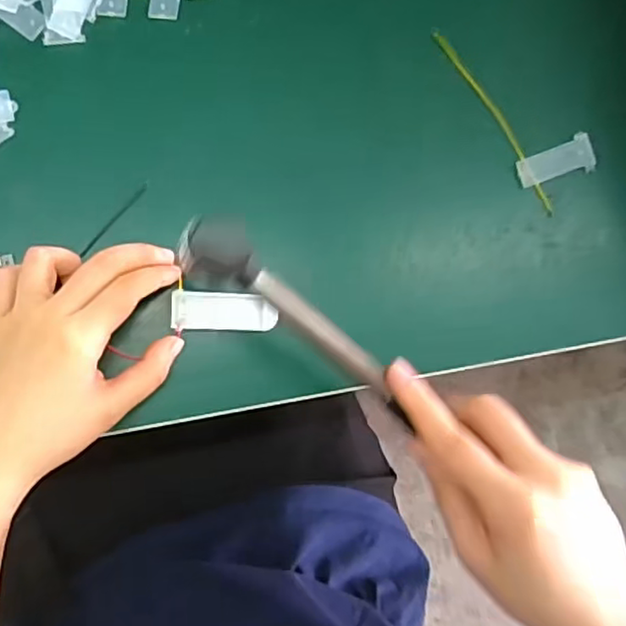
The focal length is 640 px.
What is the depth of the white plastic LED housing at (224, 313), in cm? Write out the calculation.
Endpoints: (171, 313), (277, 313)
Actual size ≈ 5.8 cm
Size in pixels = 277 - 171 = 106 px
Distance from the camera = focal length × actual size / size in pixels = 640 × 5.8 / 106 = 35.0 cm
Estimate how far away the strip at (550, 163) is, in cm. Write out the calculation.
Endpoints: (516, 172), (593, 150)
Actual size ≈ 4.8 cm
Size in pixels = √((593 - 516)² + (172 - 150)²) = 80 px
Distance from the camera = focal length × actual size / size in pixels = 640 × 4.8 / 80 = 38.4 cm
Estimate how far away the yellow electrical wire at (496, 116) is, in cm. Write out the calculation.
Endpoints: (438, 31), (552, 213)
Actual size ≈ 12.7 cm
Size in pixels = √((552 - 438)² + (213 - 31)²) = 215 px
Distance from the camera = focal length × actual size / size in pixels = 640 × 12.7 / 215 = 37.8 cm
